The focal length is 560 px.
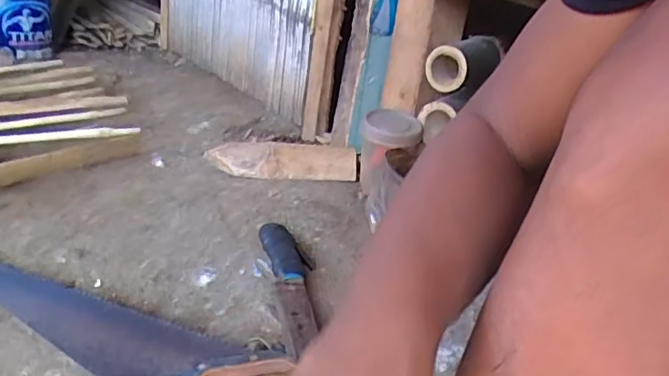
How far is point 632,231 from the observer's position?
20.0 cm

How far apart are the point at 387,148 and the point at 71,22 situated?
1.296 m

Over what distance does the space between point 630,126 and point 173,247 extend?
738 mm

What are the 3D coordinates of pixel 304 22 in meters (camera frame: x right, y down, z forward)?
(-0.064, -0.361, 1.217)

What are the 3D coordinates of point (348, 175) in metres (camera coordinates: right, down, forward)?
(0.027, -0.024, 1.078)

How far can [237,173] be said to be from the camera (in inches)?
41.16

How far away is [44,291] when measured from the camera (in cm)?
70.5

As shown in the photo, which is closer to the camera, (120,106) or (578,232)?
(578,232)

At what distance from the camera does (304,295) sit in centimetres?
75.8

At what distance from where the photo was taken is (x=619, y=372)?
21.8 cm

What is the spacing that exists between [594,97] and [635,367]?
0.105 metres

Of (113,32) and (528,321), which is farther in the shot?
(113,32)

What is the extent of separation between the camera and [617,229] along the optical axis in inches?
7.93

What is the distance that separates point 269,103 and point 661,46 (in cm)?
121.2

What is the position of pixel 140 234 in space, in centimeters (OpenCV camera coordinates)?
(-29.8, 7.2, 85.7)

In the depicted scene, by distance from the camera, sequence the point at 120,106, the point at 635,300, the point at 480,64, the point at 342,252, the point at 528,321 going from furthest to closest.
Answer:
the point at 120,106
the point at 480,64
the point at 342,252
the point at 528,321
the point at 635,300

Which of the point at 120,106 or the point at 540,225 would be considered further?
the point at 120,106

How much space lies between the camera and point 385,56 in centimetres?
111.0

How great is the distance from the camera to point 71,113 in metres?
1.079

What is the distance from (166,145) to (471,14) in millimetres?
664

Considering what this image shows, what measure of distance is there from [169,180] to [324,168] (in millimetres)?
290

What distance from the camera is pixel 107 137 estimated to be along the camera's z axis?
1009mm

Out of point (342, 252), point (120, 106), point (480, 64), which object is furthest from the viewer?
point (120, 106)
